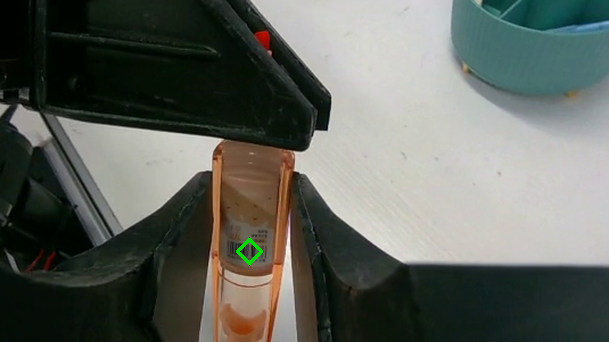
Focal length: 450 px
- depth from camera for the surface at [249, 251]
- 0.143 metres
